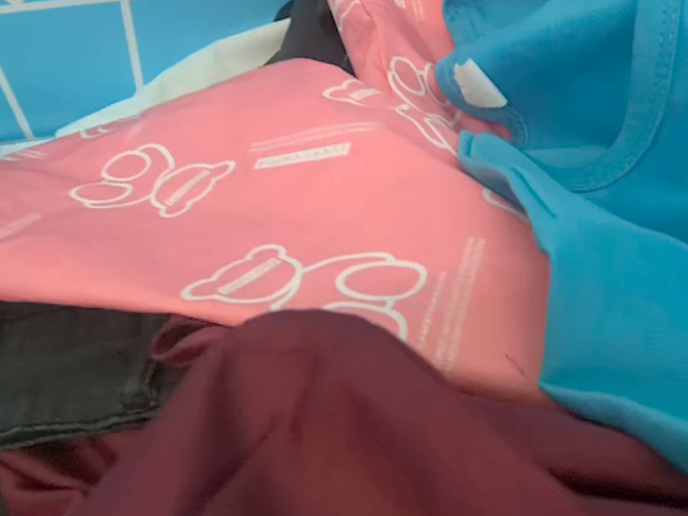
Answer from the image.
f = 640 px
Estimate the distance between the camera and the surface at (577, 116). The surface at (577, 116) sits about 25 centimeters away.
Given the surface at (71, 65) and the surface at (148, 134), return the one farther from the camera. The surface at (71, 65) is farther.
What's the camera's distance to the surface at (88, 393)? Estimated at 24 centimeters.
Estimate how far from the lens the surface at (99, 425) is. Depth: 24 centimeters.
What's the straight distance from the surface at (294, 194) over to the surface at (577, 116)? They're about 12 centimeters apart.
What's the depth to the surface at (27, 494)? Somewhere near 23 centimeters.
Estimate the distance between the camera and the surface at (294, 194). Estimated at 22 centimeters.
